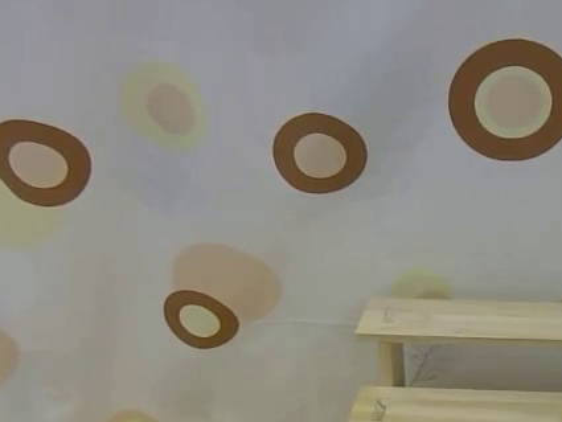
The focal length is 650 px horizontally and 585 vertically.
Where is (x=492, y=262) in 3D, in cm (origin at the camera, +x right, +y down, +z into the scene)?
(18.6, 4.8, 57.6)

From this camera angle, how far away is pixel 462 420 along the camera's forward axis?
491 mm

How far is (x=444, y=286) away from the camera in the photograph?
594 millimetres

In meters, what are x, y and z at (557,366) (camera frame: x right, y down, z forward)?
(0.255, 0.161, 0.572)

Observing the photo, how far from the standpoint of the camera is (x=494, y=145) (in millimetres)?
523

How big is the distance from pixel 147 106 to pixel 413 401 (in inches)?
12.93

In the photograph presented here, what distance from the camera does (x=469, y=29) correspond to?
488 millimetres

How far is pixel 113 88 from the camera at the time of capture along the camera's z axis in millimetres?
566

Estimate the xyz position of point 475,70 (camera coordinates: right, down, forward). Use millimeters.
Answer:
(145, -120, 502)

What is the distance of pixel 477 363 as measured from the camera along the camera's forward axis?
1.995 feet

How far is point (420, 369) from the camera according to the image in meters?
0.64

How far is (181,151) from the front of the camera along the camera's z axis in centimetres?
58.7

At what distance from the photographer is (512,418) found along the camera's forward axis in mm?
478
